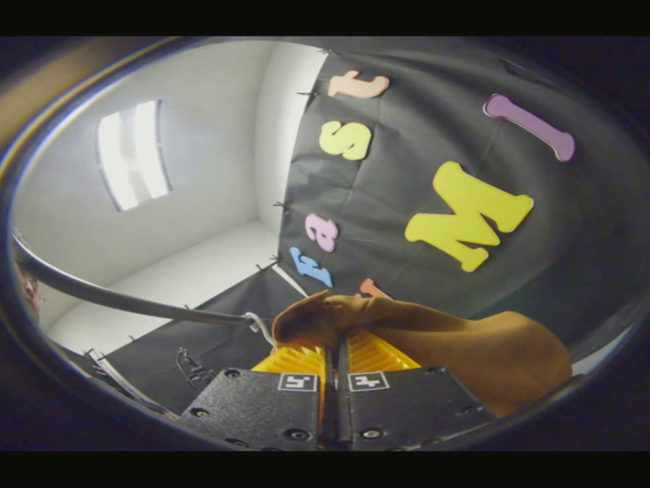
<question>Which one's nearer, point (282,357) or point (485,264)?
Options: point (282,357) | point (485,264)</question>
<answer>point (282,357)</answer>
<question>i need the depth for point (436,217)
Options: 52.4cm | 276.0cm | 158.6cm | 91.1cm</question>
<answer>52.4cm</answer>
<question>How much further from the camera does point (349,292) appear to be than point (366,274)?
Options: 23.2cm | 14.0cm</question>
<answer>14.0cm</answer>
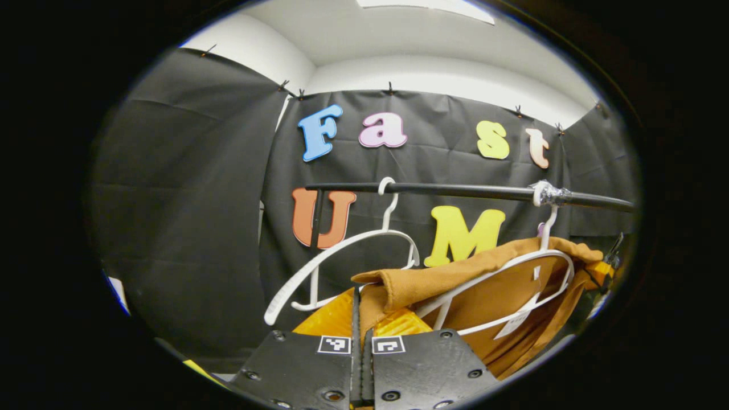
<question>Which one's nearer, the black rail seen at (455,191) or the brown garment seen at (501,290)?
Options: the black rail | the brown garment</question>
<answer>the brown garment</answer>
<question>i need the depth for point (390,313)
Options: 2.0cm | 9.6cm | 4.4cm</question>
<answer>9.6cm</answer>
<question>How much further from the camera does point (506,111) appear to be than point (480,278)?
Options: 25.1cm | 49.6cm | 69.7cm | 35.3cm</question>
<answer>49.6cm</answer>
